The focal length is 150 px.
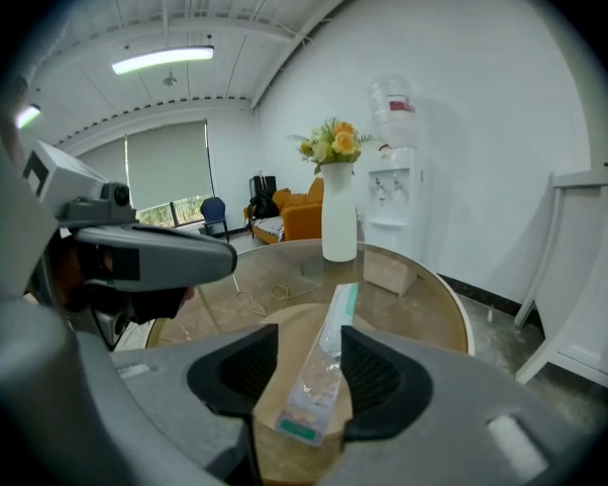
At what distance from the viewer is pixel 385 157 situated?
0.698 meters

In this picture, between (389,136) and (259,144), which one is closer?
(389,136)

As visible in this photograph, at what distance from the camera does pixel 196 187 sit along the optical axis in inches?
102.91

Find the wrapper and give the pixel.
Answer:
[322,368]

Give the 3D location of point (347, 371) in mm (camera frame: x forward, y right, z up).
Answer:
(85, 30, -91)

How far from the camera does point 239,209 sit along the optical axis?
10.062ft

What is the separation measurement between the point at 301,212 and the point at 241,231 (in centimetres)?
245.8

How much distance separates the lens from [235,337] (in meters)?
0.074

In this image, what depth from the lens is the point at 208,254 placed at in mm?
86

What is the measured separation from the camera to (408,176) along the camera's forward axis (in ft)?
2.080

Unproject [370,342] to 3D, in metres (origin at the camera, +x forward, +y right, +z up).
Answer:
(0.070, 0.036, -0.054)

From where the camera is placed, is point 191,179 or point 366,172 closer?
point 366,172

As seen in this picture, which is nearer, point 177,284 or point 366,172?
point 177,284

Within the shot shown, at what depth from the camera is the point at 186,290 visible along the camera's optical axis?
0.106 metres

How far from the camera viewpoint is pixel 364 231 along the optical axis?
4.325 feet

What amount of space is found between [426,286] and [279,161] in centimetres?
268.9

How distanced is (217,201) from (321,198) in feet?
6.652

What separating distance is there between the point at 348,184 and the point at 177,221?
3453 mm
